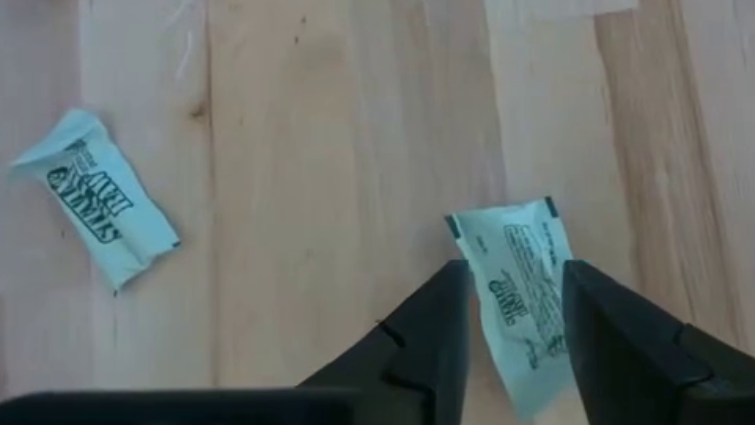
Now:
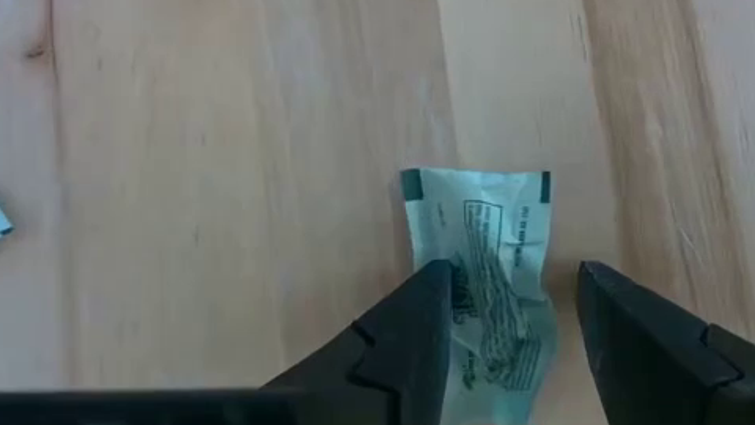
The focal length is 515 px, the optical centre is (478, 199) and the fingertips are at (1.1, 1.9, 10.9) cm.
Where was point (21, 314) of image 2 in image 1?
[184, 304]
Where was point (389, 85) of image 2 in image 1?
[455, 140]
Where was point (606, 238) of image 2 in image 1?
[622, 261]
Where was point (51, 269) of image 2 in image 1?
[204, 273]
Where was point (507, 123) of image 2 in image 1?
[545, 170]
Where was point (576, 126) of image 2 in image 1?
[599, 173]
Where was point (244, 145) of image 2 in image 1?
[344, 184]
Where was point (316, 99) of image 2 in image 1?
[399, 150]
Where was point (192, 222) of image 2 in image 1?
[305, 244]
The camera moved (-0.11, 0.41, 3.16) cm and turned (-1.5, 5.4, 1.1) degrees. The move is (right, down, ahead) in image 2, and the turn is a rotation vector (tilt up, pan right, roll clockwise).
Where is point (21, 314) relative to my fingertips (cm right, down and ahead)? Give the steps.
In image 1: (184, 304)
Lens distortion: small
Without the rotation = (184, 304) rotated by (1.5, -5.4, -1.1) degrees = (120, 302)
Parallax in x = 120 − 21 = 99 px
Pixels from centre = 120 − 478 = -358 px
Depth = (focal length × move right − pixels from centre × move ahead) / parallax = (515 × (-0.11) − (-358) × 3.16) / 99 = (-56.65 − (-1131.28)) / 99 = 1074.63 / 99 = 10.9 cm
Right of the camera = (x − centre x) × depth / focal length = (21 − 478) × 10.9 / 515 = -9.7 cm
Down from the camera = (y − centre y) × depth / focal length = (314 − 199) × 10.9 / 515 = 2.4 cm
Offset = (right, down, depth) − fingertips = (-9.7, 2.4, 10.9) − (1.1, 1.9, 10.9) = (-10.8, 0.5, 0.0) cm
Between the fingers? no
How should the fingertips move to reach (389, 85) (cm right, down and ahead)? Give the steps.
In image 1: (455, 140)
Lens distortion: small
Without the rotation = (455, 140) rotated by (1.5, -5.4, -1.1) degrees = (405, 127)
Parallax in y = 127 − 85 = 42 px
Pixels from centre = 127 − 199 = -72 px
Depth = (focal length × move down − pixels from centre × move ahead) / parallax = (515 × 0.41 − (-72) × 3.16) / 42 = (211.15 − (-227.52)) / 42 = 438.67 / 42 = 10.4 cm
Right of the camera = (x − centre x) × depth / focal length = (389 − 478) × 10.4 / 515 = -1.8 cm
Down from the camera = (y − centre y) × depth / focal length = (85 − 199) × 10.4 / 515 = -2.3 cm
Offset = (right, down, depth) − fingertips = (-1.8, -2.3, 10.4) − (1.1, 1.9, 10.9) = (-2.9, -4.2, -0.5) cm
Between the fingers? no
